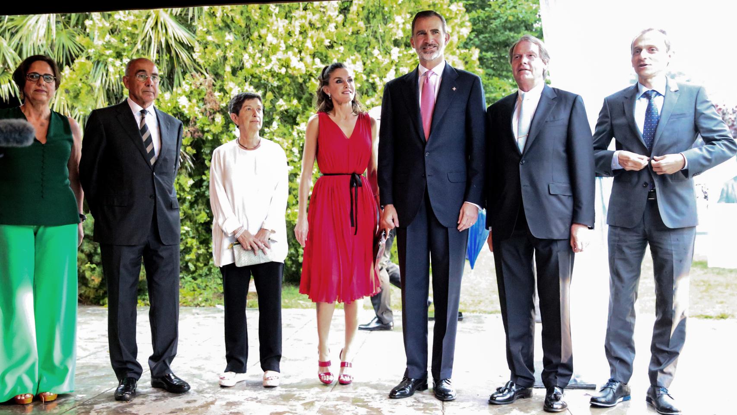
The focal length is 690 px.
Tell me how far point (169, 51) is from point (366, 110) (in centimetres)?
522

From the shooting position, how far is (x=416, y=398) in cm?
416

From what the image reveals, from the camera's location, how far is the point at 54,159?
4270 millimetres

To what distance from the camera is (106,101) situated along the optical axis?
8.95 meters

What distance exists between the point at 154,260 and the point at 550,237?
246 centimetres

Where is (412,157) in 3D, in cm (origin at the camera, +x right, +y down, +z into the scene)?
(27, -30, 420)

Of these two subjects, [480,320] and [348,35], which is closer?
[480,320]

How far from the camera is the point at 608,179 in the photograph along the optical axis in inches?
181

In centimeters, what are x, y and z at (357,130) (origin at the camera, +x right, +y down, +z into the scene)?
(-7, -51, 455)

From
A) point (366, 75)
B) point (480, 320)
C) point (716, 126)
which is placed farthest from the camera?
point (366, 75)

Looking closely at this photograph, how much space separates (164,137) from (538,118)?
2326mm

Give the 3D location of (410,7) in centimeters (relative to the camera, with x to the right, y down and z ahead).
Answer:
(51, -246, 852)

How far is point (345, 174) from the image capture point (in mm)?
4559

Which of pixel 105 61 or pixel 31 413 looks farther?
pixel 105 61

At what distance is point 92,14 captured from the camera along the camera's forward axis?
870cm

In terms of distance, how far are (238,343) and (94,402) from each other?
92 centimetres

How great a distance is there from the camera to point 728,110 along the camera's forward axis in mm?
7266

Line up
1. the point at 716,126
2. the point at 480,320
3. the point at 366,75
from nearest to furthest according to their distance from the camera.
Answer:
1. the point at 716,126
2. the point at 480,320
3. the point at 366,75

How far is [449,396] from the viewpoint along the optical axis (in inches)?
162

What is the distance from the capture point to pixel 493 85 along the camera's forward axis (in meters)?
10.5

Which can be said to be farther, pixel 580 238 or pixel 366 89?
pixel 366 89

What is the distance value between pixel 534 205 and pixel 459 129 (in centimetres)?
63

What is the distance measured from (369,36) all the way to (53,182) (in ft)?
17.0
